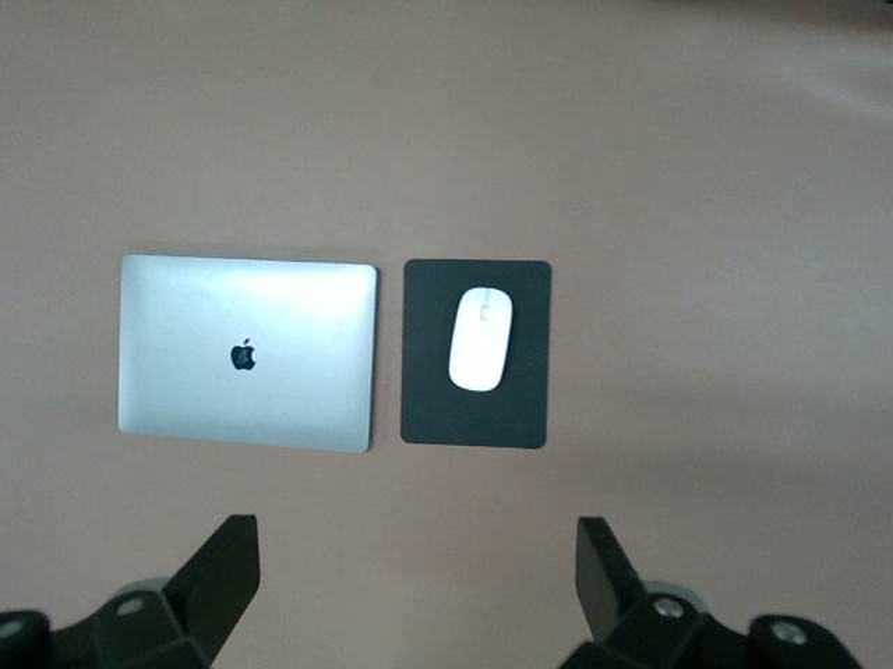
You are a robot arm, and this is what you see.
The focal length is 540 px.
Question: Should the robot plan a wider path for the silver laptop than for the mouse?
Answer: yes

Question: Put a dot at the midpoint of the silver laptop and the mouse: is the silver laptop to the dot's left or right?
Answer: left

Question: If this photo were turned upside down, would the mouse show up to the right or left of the silver laptop?
Answer: left

